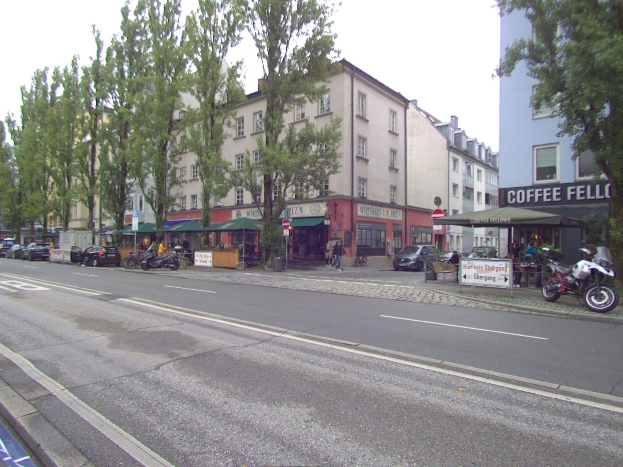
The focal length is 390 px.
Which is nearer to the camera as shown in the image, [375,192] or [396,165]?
[375,192]

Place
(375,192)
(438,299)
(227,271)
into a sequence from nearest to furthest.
(438,299), (227,271), (375,192)

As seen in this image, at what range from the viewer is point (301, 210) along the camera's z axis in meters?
29.1

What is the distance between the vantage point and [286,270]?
21365 mm

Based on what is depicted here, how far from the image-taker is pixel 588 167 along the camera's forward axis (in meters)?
18.1

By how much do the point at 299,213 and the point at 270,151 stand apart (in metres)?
10.3

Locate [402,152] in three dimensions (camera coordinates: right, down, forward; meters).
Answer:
(7.73, -6.72, 33.53)

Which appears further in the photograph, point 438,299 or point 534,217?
point 534,217

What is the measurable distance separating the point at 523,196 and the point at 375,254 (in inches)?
490

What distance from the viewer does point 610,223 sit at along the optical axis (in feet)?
45.2

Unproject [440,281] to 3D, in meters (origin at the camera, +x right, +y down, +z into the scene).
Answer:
(5.30, 1.95, 16.23)

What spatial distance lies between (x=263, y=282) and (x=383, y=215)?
56.8 feet

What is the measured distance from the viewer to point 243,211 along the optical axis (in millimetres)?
33264

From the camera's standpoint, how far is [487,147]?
5378 centimetres

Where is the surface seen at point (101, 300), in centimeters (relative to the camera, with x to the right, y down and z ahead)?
(-495, 153, 901)

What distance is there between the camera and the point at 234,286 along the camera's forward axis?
48.3ft

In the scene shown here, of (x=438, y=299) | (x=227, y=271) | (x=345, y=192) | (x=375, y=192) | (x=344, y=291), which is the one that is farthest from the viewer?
(x=375, y=192)

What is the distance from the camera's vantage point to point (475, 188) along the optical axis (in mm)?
47966

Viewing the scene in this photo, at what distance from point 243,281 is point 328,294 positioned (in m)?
5.66

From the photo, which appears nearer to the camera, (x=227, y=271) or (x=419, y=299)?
(x=419, y=299)

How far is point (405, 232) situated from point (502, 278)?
74.6ft

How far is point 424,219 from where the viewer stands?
3678 cm

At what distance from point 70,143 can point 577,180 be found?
47.4 m
